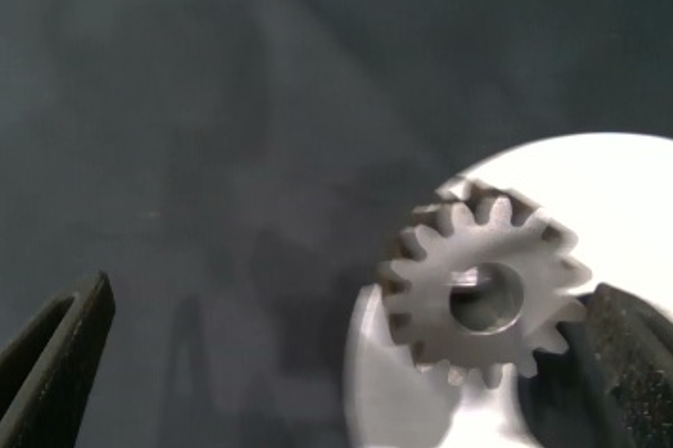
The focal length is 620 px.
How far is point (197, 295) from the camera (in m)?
0.188
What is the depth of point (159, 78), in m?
0.187
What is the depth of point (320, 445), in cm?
18.5
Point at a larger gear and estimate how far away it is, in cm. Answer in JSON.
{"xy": [481, 273], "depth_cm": 12.4}
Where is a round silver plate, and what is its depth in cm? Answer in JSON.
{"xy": [658, 201], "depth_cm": 17.4}
